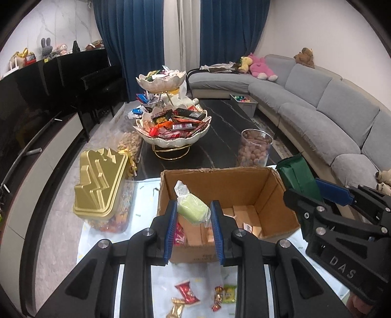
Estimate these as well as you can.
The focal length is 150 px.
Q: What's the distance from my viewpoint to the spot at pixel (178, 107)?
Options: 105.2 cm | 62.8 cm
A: 62.8 cm
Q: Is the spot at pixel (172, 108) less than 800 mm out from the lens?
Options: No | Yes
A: Yes
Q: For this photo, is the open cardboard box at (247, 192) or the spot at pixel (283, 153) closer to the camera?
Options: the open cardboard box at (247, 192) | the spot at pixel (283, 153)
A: the open cardboard box at (247, 192)
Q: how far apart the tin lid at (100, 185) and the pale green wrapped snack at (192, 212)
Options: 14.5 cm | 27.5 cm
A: 27.5 cm
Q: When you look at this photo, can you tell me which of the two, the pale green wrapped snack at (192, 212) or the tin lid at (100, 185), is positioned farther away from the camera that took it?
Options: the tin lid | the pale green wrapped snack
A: the tin lid
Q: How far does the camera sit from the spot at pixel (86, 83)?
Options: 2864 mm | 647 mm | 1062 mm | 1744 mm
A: 1062 mm
